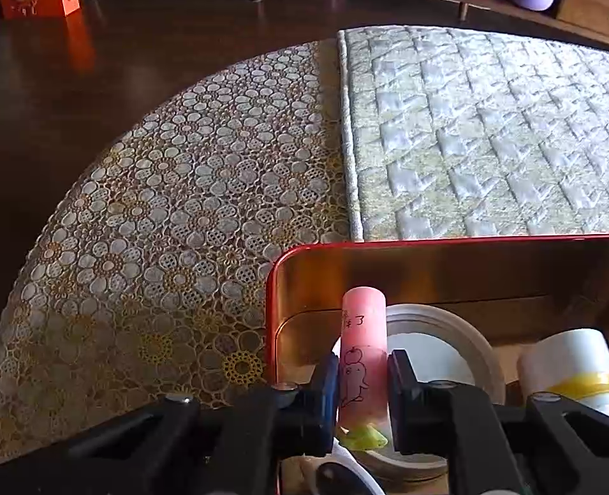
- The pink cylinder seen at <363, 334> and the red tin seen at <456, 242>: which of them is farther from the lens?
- The red tin.
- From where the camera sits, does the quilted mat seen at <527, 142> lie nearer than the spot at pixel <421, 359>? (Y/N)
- N.
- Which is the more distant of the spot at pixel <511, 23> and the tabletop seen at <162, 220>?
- The spot at pixel <511, 23>.
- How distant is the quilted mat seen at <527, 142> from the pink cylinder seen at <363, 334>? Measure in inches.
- 11.0 inches.
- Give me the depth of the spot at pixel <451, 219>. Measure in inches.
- 11.4 inches.
